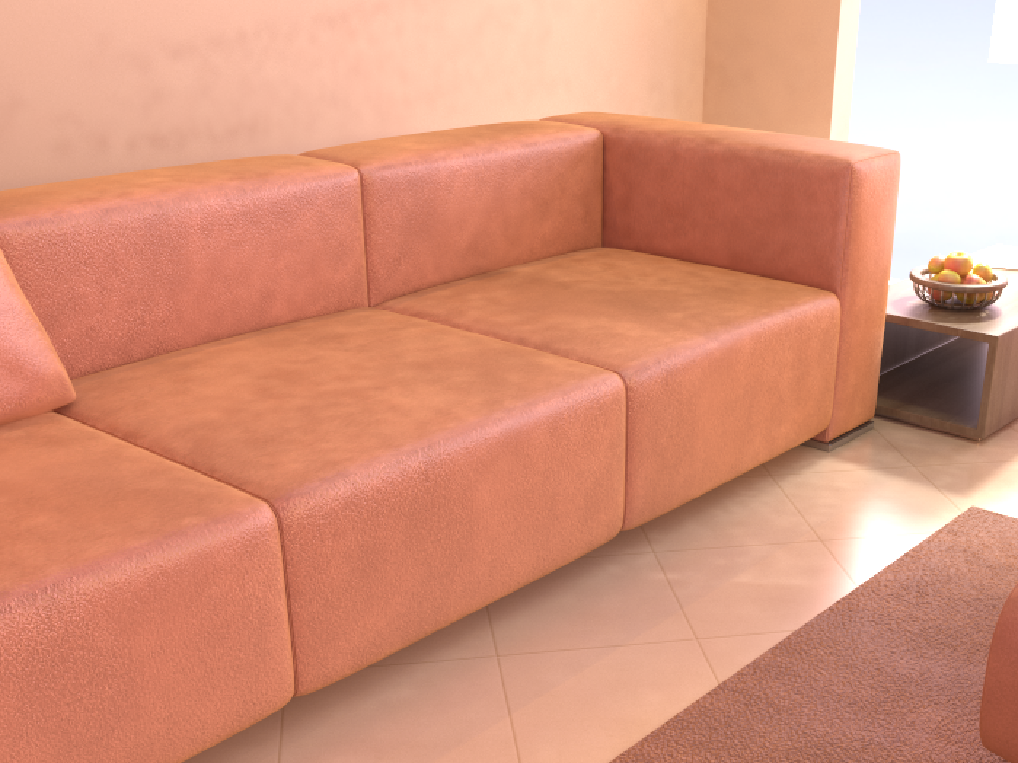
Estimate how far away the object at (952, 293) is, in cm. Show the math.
Opposite edges: (909, 279), (1005, 287)
Physical size ≈ 23.4 cm
Size in the image = √((1005 - 909)² + (287 - 279)²) = 96 px
Focal length ≈ 1290 px
Distance from the camera = focal length × physical size / size in the image = 1290 × 23.4 / 96 = 314.4 cm
